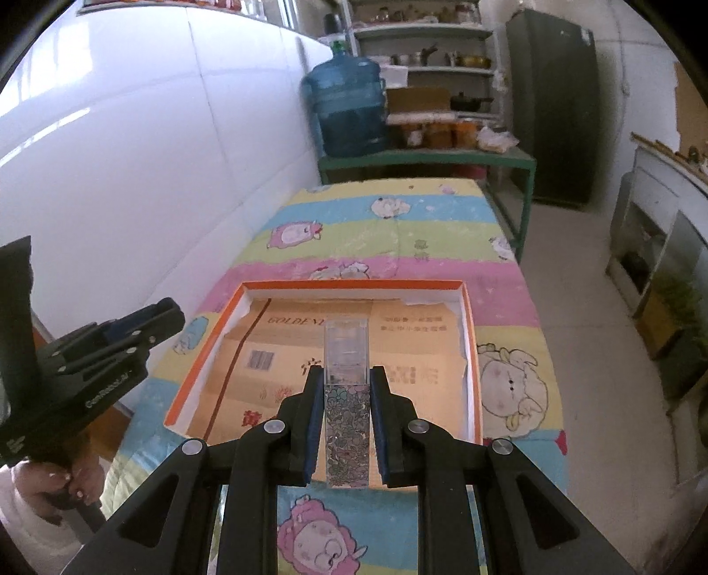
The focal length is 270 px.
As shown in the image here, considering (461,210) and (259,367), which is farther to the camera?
(461,210)

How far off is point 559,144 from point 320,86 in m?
1.633

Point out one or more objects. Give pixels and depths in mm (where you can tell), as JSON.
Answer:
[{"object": "flowered insert", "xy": [347, 397], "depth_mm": 107}, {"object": "dark fridge", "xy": [553, 102]}]

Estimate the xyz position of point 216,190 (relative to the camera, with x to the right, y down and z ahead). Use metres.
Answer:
(-0.253, -0.214, 0.446)

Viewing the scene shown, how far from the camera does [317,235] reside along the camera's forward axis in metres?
0.500

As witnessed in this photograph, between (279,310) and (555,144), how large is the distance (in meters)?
2.033

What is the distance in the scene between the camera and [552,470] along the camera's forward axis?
156 mm

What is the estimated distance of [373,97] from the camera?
0.766 m

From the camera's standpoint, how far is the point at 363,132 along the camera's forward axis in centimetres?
85.6

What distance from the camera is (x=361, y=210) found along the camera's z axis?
21.75 inches

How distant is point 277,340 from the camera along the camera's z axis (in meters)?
0.317

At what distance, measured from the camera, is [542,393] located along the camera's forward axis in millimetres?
212

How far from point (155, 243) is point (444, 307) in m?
0.415

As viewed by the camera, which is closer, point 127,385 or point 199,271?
point 127,385

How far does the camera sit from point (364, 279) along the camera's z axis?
1.084 feet

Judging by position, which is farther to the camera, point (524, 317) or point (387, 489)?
point (524, 317)

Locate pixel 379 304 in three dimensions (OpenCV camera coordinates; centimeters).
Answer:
(3.7, 0.3, 33.8)

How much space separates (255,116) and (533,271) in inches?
50.29
